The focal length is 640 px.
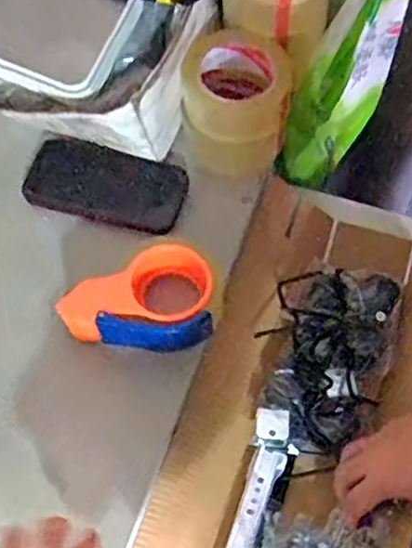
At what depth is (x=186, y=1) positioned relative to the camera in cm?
68.5

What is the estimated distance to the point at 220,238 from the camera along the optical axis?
0.730 metres

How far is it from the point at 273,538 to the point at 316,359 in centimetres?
18.6

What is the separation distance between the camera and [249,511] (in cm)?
60.5

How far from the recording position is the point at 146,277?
0.619 metres

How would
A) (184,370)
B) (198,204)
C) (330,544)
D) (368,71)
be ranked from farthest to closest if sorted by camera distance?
(368,71), (198,204), (184,370), (330,544)

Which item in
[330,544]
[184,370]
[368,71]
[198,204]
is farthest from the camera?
[368,71]

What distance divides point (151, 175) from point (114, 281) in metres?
0.157

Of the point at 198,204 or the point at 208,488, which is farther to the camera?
the point at 198,204

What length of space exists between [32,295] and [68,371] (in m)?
0.088

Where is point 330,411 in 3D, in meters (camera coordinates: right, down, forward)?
(0.129, 0.143, 0.644)

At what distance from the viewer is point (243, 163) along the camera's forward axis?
703 mm

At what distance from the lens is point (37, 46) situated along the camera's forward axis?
0.689 meters

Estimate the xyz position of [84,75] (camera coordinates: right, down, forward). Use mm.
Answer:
(-117, -193, 676)

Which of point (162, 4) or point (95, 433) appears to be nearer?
point (95, 433)

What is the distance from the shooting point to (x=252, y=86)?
730 mm

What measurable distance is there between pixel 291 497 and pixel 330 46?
0.450 meters

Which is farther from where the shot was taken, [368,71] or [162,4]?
[368,71]

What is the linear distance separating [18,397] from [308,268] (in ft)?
1.141

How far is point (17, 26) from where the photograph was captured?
27.40 inches

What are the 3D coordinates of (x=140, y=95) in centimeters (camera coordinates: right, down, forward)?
(-5.9, -16.7, 64.4)

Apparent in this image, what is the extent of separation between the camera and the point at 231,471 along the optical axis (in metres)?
0.640

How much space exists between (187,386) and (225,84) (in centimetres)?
33.5
